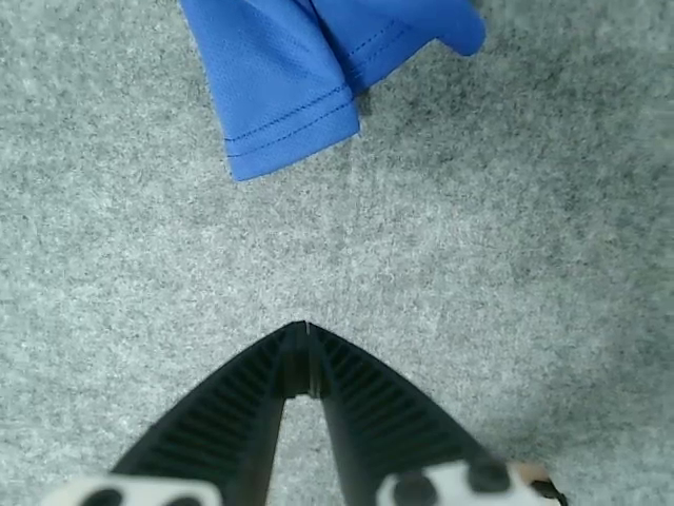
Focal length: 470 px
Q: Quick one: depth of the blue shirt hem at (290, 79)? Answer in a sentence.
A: Its depth is about 17.7 cm.
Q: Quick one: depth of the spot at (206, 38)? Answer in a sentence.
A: I'd estimate 16.8 cm.
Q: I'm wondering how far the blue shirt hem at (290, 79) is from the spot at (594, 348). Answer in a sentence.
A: It's about 18.6 cm.
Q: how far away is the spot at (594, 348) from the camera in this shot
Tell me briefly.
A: Approximately 22.8 cm.
